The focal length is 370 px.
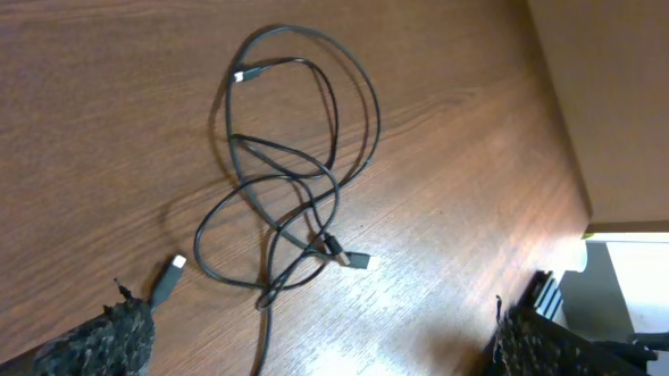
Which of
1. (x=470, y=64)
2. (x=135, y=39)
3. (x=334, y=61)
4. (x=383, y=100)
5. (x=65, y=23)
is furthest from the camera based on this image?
(x=470, y=64)

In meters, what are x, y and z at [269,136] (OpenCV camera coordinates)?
(-0.055, -0.044, 0.317)

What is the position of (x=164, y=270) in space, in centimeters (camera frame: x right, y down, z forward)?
(-11.5, 5.6, 24.8)

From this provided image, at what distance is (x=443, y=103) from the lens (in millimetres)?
501

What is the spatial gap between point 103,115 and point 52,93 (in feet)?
0.093

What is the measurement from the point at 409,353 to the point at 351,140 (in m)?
0.233

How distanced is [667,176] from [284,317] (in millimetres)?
844

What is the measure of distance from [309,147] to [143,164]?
0.469 ft

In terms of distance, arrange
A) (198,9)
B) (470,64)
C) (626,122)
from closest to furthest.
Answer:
(198,9)
(470,64)
(626,122)

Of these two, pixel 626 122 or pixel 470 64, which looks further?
pixel 626 122

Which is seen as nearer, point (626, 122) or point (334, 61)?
point (334, 61)

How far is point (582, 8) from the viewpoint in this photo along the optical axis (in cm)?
72.8

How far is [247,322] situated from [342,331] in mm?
97

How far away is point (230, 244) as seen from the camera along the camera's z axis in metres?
0.280

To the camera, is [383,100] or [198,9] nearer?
[198,9]

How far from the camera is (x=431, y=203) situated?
0.450m

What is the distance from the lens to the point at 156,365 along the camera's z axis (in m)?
0.236

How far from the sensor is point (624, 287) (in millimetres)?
2309

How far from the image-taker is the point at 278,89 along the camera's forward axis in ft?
1.085

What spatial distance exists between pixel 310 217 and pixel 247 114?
0.343 ft

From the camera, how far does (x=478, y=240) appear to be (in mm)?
507

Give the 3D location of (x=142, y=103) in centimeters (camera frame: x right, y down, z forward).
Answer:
(-13.3, -5.8, 25.5)

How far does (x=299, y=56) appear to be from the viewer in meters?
0.352
